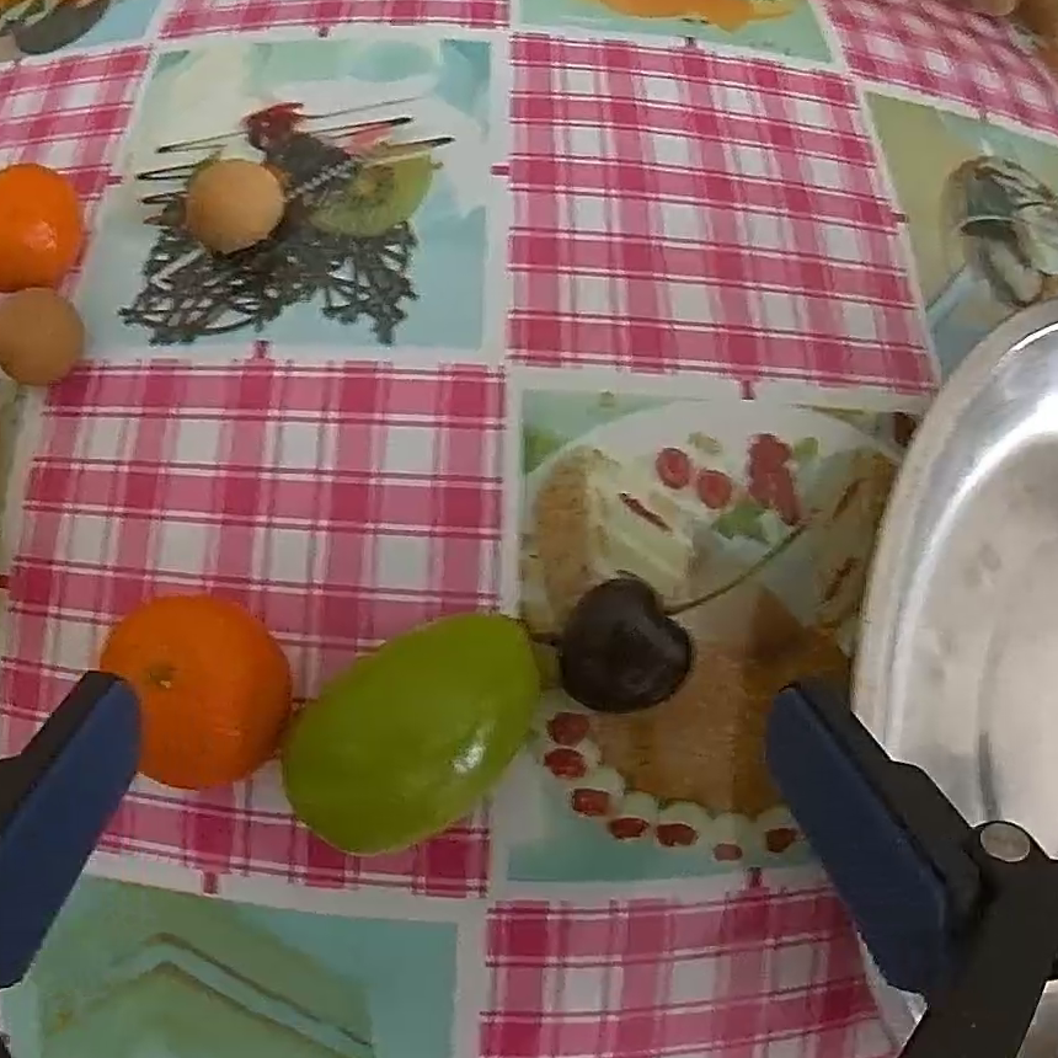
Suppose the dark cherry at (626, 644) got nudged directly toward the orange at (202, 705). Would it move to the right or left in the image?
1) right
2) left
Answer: 2
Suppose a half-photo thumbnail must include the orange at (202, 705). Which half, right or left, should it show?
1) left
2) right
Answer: 1
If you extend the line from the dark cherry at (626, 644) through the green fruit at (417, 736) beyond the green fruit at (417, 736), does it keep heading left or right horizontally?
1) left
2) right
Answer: 1
